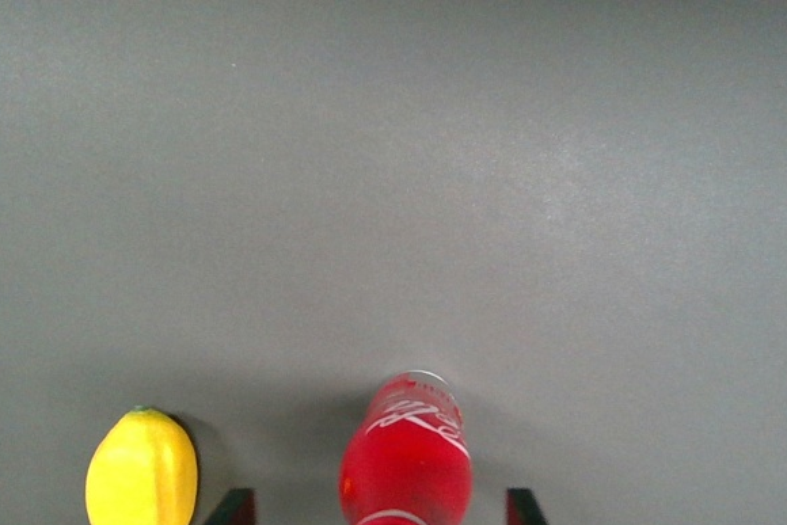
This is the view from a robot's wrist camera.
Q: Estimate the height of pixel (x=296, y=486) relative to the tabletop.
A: 0.0 cm
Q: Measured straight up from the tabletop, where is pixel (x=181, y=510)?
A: 2.6 cm
